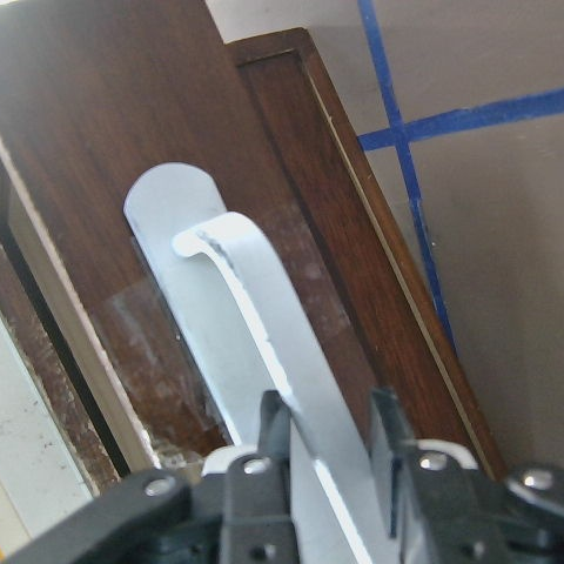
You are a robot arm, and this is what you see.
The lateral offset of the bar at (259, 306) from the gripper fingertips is 0.019 meters left.
